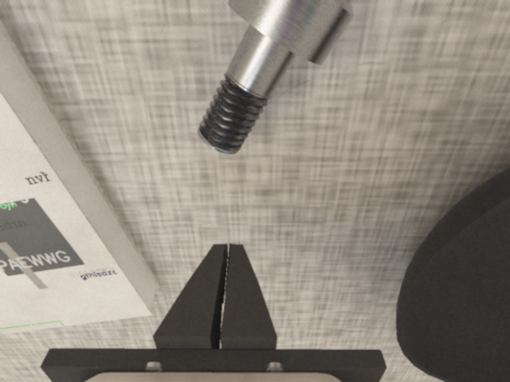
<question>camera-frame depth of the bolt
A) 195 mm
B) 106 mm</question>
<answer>B)</answer>
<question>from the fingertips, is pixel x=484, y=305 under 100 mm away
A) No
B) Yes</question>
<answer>A)</answer>
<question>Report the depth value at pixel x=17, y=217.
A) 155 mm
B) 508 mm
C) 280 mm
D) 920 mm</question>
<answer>A)</answer>
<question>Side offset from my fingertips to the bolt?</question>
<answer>right 16 mm</answer>
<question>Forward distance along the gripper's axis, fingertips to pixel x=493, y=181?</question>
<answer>8 mm</answer>
